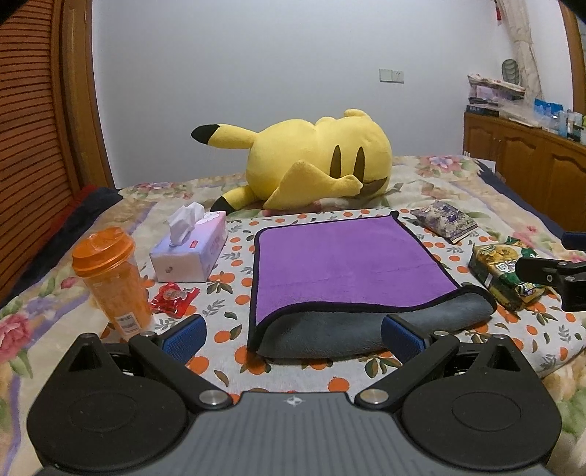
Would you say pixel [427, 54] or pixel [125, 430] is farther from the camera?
pixel [427, 54]

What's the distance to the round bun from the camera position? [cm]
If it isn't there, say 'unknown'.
unknown

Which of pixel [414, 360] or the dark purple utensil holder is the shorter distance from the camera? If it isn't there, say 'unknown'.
unknown

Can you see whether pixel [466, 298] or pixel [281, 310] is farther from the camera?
pixel [466, 298]

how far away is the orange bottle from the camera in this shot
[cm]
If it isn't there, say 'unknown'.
23.8 centimeters

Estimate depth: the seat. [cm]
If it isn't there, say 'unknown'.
unknown

